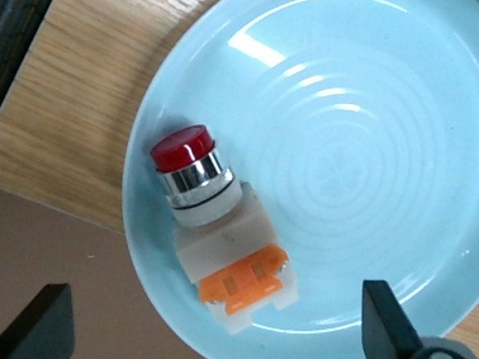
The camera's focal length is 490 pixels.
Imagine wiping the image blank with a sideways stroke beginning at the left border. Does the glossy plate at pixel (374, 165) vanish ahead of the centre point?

no

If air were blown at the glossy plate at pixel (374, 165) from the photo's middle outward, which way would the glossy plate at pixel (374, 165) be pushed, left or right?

right

